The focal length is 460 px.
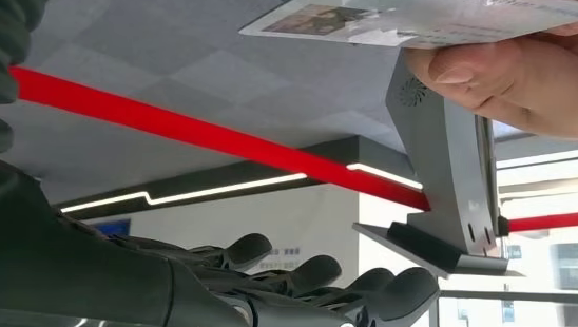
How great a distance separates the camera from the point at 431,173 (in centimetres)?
123.7

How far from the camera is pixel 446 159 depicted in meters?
1.213

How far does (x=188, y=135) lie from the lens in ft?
2.612

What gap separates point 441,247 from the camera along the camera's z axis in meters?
1.136

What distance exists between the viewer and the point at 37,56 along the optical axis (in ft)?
8.662

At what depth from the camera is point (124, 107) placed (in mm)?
724
